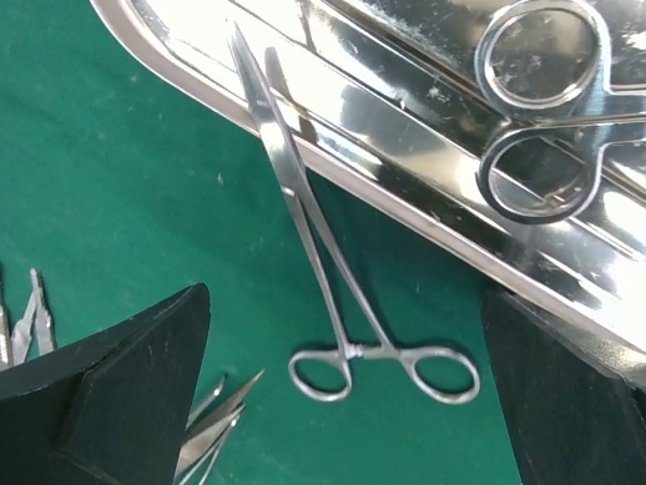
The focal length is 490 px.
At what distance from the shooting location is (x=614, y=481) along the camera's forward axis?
0.07m

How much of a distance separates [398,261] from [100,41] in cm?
10.8

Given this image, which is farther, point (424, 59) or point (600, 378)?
point (424, 59)

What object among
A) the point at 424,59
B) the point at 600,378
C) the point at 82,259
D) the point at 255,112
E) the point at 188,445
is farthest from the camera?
the point at 188,445

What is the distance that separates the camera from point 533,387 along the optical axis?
105 mm

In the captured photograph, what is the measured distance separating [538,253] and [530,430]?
1.95 inches

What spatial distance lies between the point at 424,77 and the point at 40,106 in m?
0.12

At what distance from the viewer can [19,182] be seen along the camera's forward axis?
0.601 ft

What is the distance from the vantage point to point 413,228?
0.467 feet

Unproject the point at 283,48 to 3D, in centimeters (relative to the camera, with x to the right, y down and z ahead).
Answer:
(-1.0, -5.1, 12.7)

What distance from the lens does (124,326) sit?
109mm

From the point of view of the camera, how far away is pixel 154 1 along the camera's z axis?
13.1 cm

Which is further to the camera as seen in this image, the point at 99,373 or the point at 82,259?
the point at 82,259

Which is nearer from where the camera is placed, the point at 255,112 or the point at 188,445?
the point at 255,112

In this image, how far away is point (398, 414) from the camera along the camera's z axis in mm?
186

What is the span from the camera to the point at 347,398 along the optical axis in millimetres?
191

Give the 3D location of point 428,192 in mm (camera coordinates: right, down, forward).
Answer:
(29, -14, 135)

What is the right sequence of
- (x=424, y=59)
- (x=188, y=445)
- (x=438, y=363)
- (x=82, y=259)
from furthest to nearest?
(x=188, y=445) → (x=82, y=259) → (x=438, y=363) → (x=424, y=59)

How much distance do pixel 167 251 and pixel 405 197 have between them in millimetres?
90

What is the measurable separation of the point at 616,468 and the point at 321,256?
10.3 cm

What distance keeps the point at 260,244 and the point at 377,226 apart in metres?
0.04

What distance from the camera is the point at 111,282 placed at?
19.8cm

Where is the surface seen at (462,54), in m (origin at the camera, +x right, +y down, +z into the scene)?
(0.033, -0.045, 0.114)
